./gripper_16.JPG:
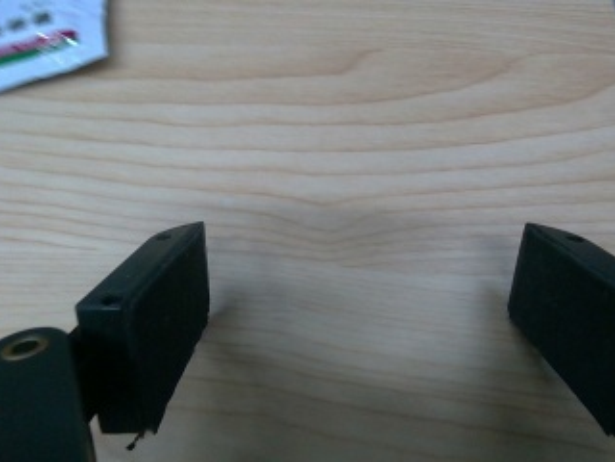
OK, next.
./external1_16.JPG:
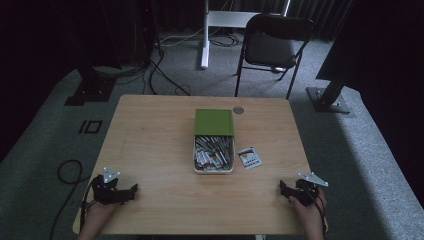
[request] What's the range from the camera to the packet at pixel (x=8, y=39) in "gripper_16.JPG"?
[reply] ~15.1 cm
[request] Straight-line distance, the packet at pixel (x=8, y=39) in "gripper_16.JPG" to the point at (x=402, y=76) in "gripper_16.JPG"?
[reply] ~14.1 cm
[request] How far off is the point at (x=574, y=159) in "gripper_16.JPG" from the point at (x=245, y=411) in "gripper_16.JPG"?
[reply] ~11.7 cm
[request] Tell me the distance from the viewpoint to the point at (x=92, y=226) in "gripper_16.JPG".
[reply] ~12.1 cm
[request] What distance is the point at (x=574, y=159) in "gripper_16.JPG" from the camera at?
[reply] ~12.3 cm
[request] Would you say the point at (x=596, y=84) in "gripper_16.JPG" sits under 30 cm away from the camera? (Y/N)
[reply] Y
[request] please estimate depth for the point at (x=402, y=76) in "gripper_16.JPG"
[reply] ~14.2 cm
